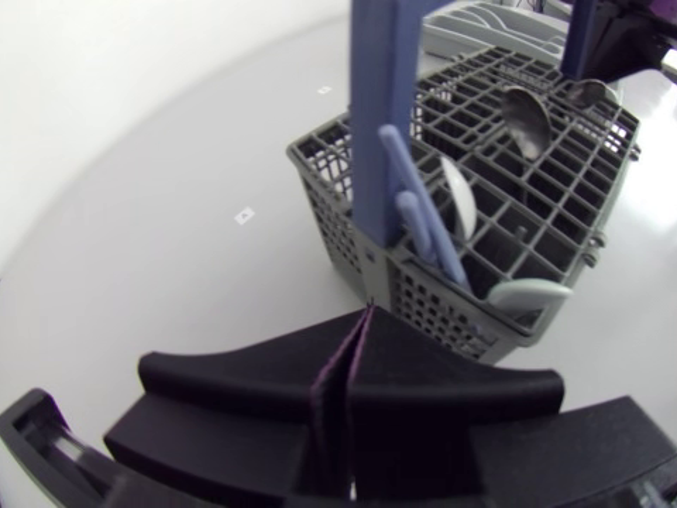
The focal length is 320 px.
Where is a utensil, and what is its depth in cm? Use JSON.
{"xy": [461, 192], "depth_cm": 12.8}
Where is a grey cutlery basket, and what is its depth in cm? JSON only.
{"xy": [543, 198], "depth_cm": 13.7}
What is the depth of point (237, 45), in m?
0.517
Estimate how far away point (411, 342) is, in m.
0.071
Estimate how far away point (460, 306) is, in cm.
11.7
